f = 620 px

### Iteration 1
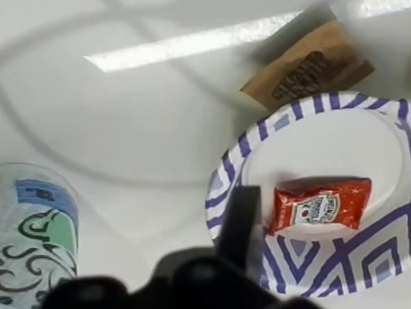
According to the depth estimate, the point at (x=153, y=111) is 35.7 cm from the camera.
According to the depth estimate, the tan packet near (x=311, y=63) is 33.0 cm from the camera.

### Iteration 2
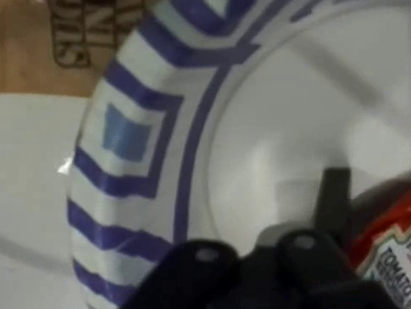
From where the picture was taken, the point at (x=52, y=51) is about 14.6 cm away.
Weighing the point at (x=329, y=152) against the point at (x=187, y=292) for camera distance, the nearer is the point at (x=187, y=292).
